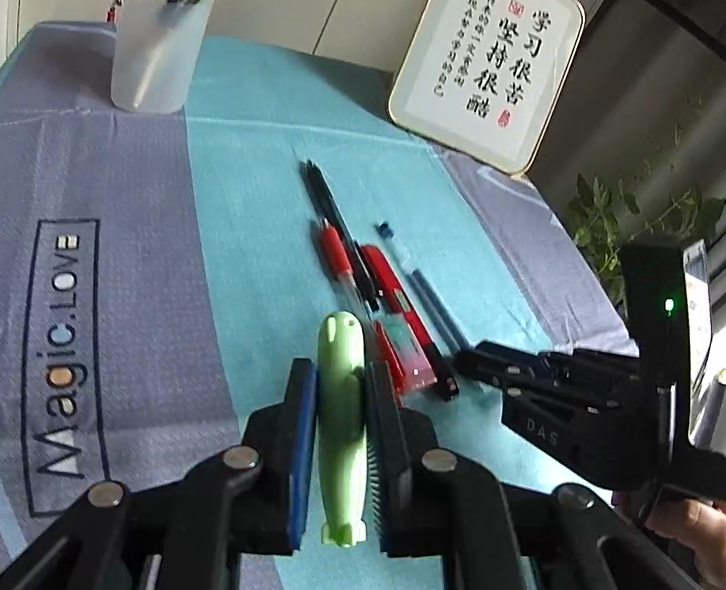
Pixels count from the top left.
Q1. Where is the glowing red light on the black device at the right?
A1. The light is green, not red.

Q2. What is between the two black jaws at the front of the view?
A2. A long, light green object is between the two black jaws.

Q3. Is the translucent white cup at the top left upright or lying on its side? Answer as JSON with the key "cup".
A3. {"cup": "upright"}

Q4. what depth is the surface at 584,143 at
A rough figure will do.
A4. From the lens, the surface at 584,143 is about 858 mm away.

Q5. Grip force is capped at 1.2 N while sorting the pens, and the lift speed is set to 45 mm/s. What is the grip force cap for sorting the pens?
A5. 1.2 N

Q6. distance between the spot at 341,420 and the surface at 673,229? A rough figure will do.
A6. As the crow flies, the spot at 341,420 to the surface at 673,229 is 813 mm.

